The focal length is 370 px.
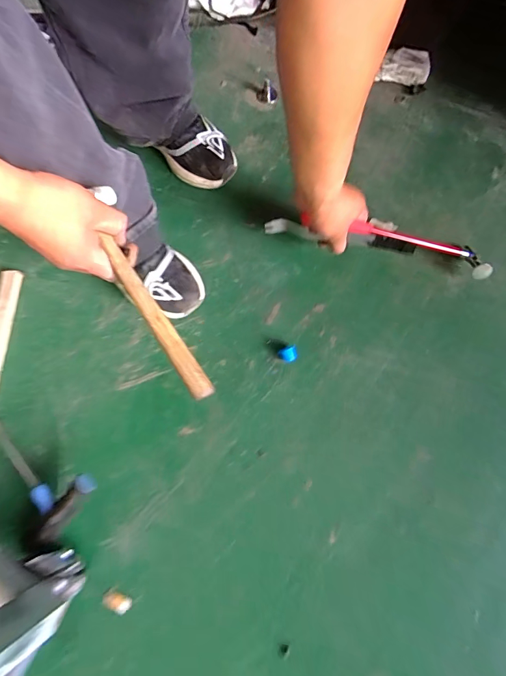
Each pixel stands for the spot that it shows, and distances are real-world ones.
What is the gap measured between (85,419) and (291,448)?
316mm

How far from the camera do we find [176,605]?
492 mm

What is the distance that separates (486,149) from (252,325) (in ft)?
1.80

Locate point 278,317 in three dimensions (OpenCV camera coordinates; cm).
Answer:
(4.1, -3.3, 60.7)

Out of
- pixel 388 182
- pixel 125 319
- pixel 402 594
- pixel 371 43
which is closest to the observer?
pixel 371 43

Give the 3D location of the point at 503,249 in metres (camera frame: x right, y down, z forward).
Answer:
(0.428, -0.150, 0.636)

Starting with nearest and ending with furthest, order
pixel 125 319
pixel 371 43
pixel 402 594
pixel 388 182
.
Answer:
pixel 371 43
pixel 402 594
pixel 125 319
pixel 388 182

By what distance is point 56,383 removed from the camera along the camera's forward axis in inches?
23.32

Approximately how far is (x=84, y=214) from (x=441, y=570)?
58.6 centimetres

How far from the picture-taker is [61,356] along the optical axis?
1.995 feet

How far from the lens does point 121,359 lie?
0.60 metres

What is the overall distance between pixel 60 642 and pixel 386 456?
19.80 inches

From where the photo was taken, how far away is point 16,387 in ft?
1.95

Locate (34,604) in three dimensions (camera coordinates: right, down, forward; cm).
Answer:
(-22.4, 27.3, 38.2)

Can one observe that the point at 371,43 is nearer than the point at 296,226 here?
Yes

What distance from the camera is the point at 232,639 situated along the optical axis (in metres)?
0.47

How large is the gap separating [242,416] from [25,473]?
1.046 ft

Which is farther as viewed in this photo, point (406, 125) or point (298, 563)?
point (406, 125)

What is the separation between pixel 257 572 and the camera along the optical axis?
0.49 metres

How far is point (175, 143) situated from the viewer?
64.4cm

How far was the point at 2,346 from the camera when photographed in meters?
0.61

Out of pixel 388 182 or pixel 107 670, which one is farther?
pixel 388 182

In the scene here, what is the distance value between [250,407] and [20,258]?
1.571ft
